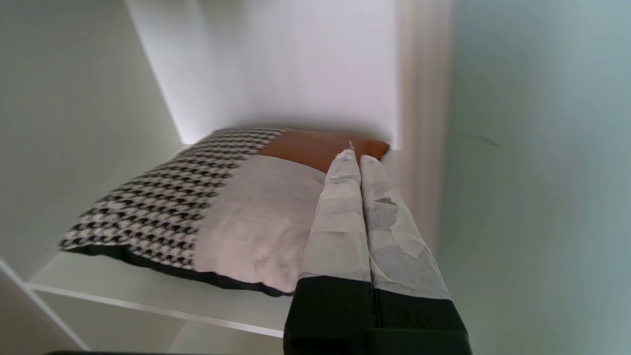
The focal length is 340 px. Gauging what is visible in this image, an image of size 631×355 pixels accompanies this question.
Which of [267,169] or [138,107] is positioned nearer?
[267,169]

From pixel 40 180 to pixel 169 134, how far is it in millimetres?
317

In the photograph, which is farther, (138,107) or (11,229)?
(138,107)

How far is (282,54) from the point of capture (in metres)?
0.688

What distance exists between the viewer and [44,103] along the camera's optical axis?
60.5 cm

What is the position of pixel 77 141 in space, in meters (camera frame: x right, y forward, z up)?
(-0.454, 0.661, 0.069)

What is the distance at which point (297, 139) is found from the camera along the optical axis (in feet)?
2.145

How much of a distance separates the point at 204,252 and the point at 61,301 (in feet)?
1.346

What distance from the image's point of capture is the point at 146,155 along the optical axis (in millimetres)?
813

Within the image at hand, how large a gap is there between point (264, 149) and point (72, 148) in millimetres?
371

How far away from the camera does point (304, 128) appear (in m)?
0.772

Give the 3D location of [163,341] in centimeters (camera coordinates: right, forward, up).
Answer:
(-39.4, 88.1, -42.3)

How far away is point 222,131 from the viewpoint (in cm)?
71.5

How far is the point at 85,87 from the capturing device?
670 millimetres

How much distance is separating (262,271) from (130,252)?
0.215 meters

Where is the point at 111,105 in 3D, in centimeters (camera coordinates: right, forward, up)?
(-42.5, 72.1, 14.9)

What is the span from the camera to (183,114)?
2.817ft

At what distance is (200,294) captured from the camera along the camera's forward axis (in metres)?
0.510

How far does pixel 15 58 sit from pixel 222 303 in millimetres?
516

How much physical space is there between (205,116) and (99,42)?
251 millimetres

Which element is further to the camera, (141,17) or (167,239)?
(141,17)
